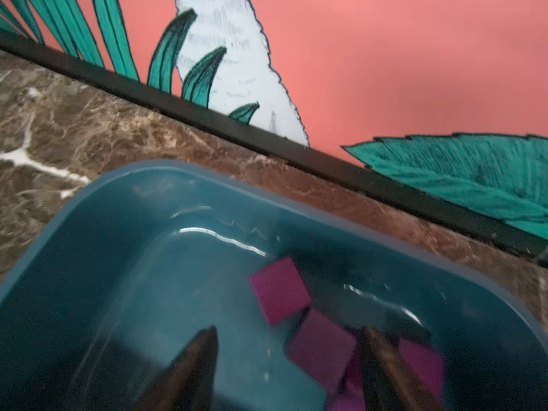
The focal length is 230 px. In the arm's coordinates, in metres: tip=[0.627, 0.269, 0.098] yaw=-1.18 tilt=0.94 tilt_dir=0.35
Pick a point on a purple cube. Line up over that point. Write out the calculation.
Purple cube: at (278, 284)
Spot straight below the gripper: (280, 341)
Offset right in the image: about -0.003 m
Offset up in the image: about 0.028 m
Image right, in the arm's axes = (cos(yaw), sin(yaw)) = (cos(-1.18), sin(-1.18)) = (0.381, -0.925)
Image up, in the arm's axes = (-sin(yaw), cos(yaw)) = (0.925, 0.381)
Move = offset right * image right + offset up * image up = -0.003 * (0.381, -0.925) + 0.028 * (0.925, 0.381) = (0.025, 0.013) m
Target = tip + move = (0.627, 0.269) + (0.025, 0.013) = (0.652, 0.282) m
Length of the move = sqrt(0.025^2 + 0.013^2) = 0.028 m
Lined up before moving (within 0.02 m)? 0.028 >= 0.02, so no
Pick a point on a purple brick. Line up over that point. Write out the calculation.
Purple brick: at (424, 360)
Spot straight below the gripper: (280, 341)
Offset right in the image: about 0.088 m
Offset up in the image: about -0.008 m
Image right, in the arm's axes = (cos(yaw), sin(yaw)) = (cos(-1.18), sin(-1.18)) = (0.381, -0.925)
Image up, in the arm's axes = (-sin(yaw), cos(yaw)) = (0.925, 0.381)
Move = offset right * image right + offset up * image up = 0.088 * (0.381, -0.925) + (-0.008) * (0.925, 0.381) = (0.026, -0.084) m
Target = tip + move = (0.627, 0.269) + (0.026, -0.084) = (0.653, 0.185) m
Length of the move = sqrt(0.026^2 + (-0.084)^2) = 0.088 m
Lined up before moving (within 0.02 m)? 0.088 >= 0.02, so no
